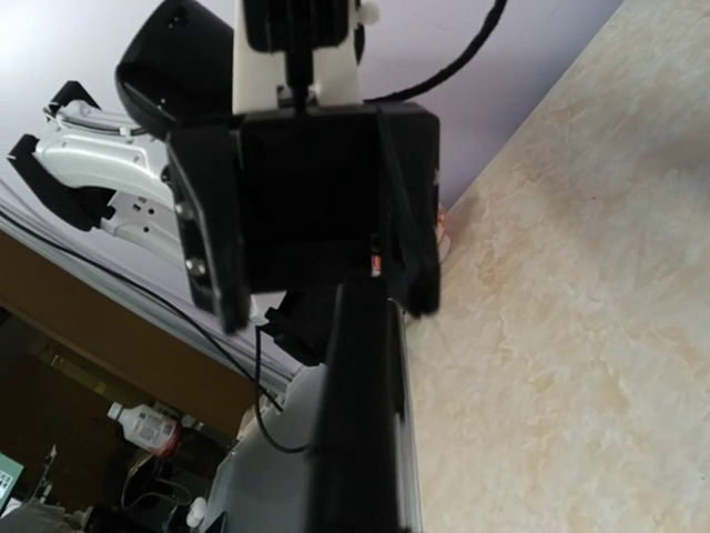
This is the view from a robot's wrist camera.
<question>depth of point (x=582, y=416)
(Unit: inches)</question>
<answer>13.1 inches</answer>
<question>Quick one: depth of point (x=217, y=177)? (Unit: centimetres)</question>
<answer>16.6 centimetres</answer>
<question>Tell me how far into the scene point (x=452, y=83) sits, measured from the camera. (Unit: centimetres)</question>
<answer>70.5 centimetres</answer>
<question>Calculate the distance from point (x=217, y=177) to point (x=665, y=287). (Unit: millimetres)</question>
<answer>292 millimetres</answer>
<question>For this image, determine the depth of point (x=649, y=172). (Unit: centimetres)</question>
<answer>40.4 centimetres</answer>
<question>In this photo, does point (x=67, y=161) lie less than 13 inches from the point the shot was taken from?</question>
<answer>no</answer>
